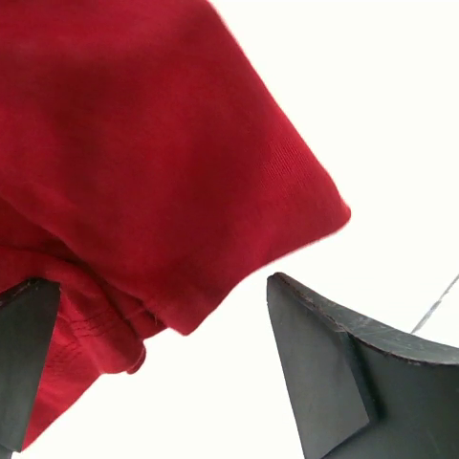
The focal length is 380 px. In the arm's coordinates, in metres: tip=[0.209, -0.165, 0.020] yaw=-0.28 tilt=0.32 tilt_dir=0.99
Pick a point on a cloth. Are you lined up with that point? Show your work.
Cloth: at (99, 147)
Spot straight below the gripper: (163, 275)
Gap right in the picture ≈ -0.019 m
Gap up in the picture ≈ 0.055 m
Picture right, in the arm's axes = (cos(yaw), sin(yaw)) = (cos(-0.28), sin(-0.28)) = (0.961, -0.276)
Picture up, in the arm's axes = (-sin(yaw), cos(yaw)) = (0.276, 0.961)
Move = gap right × picture right + gap up × picture up = -0.019 × (0.961, -0.276) + 0.055 × (0.276, 0.961) = (-0.003, 0.058) m
Goal = tip + move = (0.209, -0.165) + (-0.003, 0.058) = (0.206, -0.107) m
Length of the move = √((-0.003)² + 0.058²) = 0.058 m
Lined up (within 0.02 m)? 0.058 ≥ 0.02, so no
